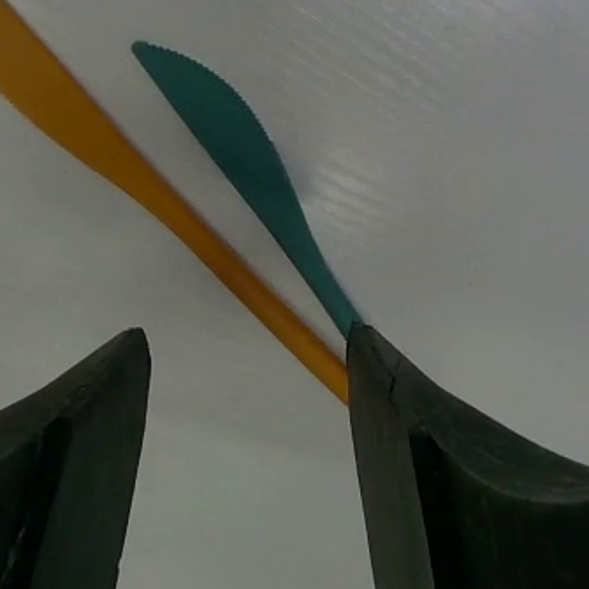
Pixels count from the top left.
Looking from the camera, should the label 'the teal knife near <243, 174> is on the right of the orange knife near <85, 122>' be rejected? No.
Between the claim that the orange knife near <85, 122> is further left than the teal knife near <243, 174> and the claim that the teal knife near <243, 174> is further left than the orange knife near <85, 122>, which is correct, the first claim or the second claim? The first claim.
